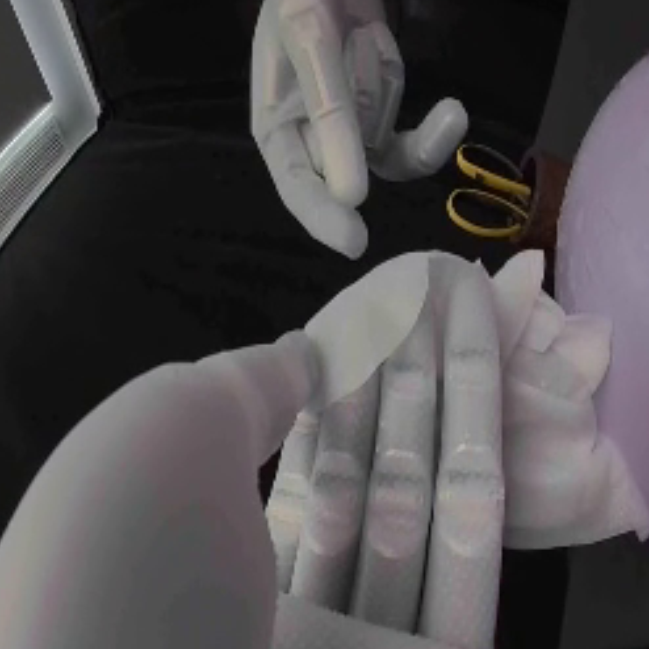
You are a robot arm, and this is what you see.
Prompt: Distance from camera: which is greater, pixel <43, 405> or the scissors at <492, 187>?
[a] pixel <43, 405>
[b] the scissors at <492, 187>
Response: [a] pixel <43, 405>

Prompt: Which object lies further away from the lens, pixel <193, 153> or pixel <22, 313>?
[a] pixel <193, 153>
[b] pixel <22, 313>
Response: [a] pixel <193, 153>

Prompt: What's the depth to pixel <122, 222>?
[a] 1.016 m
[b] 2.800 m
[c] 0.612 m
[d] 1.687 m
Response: [a] 1.016 m

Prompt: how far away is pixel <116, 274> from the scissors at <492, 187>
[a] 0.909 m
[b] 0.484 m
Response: [a] 0.909 m

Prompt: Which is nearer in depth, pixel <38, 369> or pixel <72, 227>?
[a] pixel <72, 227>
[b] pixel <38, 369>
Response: [b] pixel <38, 369>

